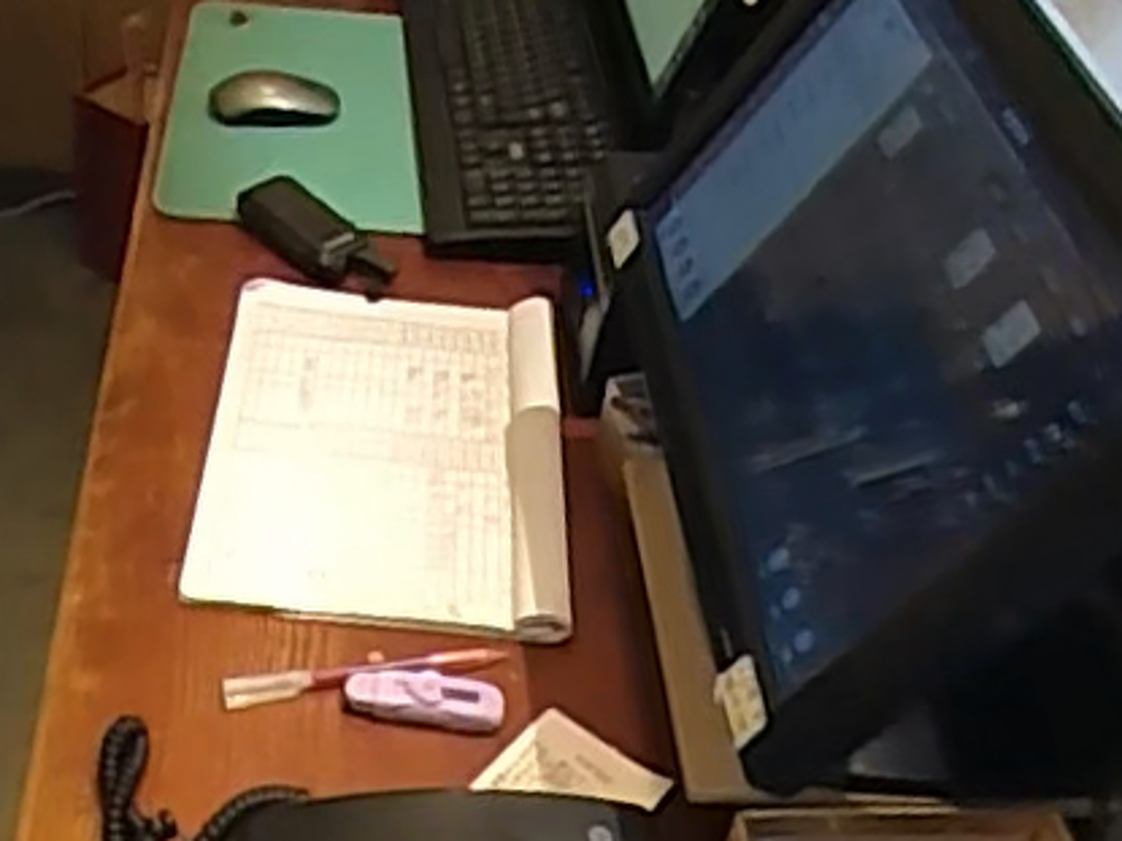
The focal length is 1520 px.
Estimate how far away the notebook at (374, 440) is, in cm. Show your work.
Edges: (180, 565), (570, 567)
Physical span ≈ 24.6 cm
Span in the image = √((570 − 180)² + (567 − 565)²) = 390 px
Distance from the camera = focal length × physical span / span in the image = 1520 × 24.6 / 390 = 95.9 cm
